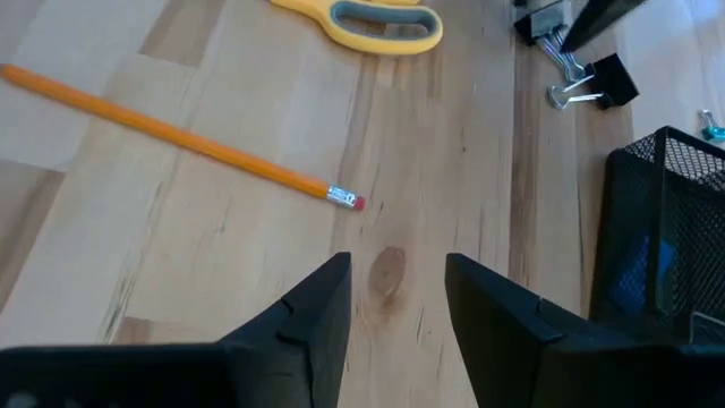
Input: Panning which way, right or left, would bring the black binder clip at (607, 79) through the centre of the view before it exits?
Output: Right.
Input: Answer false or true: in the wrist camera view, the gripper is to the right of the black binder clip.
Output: False.
